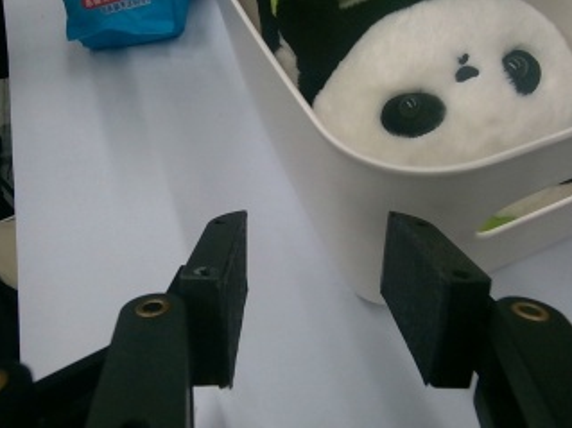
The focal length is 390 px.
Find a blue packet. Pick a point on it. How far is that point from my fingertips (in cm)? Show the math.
Where the fingertips would meet: at (308, 236), depth ~ 11.2 cm
Blue packet: at (110, 22), depth ~ 37.5 cm
Ahead = object depth - fingertip depth = 37.5 - 11.2 = 26.3 cm
Right of the fingertips ~ -17.1 cm
Down from the fingertips ~ -19.2 cm
Distance = sqrt(ahead**2 + right**2 + down**2) = sqrt(26.3**2 + (-17.1)**2 + (-19.2)**2) = 36.8 cm
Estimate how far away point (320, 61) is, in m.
0.22
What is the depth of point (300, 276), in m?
0.25
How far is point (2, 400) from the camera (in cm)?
5.1
